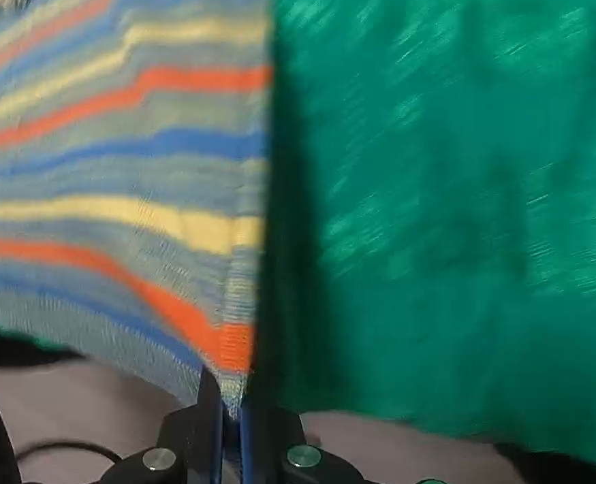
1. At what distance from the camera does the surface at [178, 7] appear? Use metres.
0.197 metres, roughly.
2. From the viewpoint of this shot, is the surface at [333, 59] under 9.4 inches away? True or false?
True.
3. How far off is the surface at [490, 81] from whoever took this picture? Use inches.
About 5.8 inches.
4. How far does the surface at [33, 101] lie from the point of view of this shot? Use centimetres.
Roughly 24.0 centimetres.
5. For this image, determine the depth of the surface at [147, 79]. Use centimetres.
The surface at [147, 79] sits about 19.1 centimetres away.
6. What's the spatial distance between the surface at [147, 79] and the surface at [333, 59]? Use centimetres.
I get 9.2 centimetres.
